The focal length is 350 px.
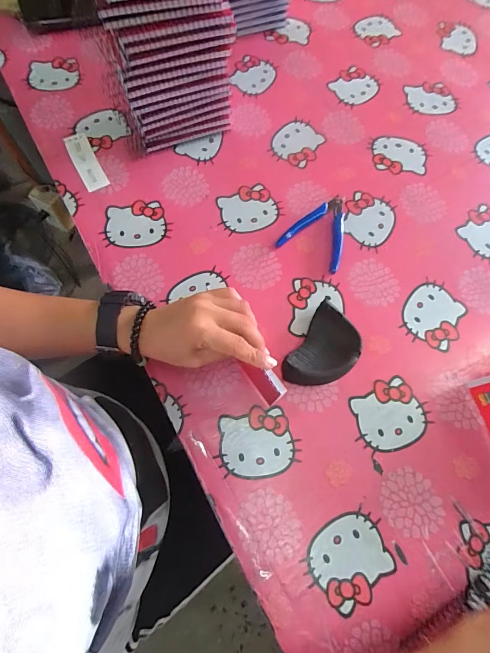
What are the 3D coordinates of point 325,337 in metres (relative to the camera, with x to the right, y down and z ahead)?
(0.095, 0.013, 0.412)

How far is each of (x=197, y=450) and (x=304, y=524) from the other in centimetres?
13.3

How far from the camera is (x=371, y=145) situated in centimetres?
53.3

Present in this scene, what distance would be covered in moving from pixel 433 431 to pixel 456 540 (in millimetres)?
107

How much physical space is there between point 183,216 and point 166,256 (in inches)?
2.59

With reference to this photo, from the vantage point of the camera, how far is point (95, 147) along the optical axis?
513 millimetres

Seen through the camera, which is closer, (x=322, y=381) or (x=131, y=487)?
(x=131, y=487)

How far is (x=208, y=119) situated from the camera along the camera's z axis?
1.650ft

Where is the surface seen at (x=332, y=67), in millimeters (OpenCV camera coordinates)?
(146, -433, 586)

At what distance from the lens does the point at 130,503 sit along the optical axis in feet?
0.991

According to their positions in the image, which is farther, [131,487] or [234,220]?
[234,220]

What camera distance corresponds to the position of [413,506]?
36.9cm

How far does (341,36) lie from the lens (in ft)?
2.030

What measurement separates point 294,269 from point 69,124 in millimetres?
404

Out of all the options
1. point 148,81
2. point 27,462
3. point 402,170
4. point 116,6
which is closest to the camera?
point 27,462

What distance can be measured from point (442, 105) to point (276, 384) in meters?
0.557

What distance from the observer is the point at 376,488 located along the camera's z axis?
372 millimetres

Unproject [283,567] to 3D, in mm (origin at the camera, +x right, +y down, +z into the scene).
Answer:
(38, 238, 346)

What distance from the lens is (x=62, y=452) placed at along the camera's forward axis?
0.828ft

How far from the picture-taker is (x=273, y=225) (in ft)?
1.566

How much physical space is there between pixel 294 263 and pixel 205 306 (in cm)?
18.8

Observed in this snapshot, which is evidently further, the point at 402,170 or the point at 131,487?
the point at 402,170

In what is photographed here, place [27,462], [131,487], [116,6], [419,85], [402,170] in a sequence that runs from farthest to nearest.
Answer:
[419,85] > [402,170] > [116,6] > [131,487] > [27,462]
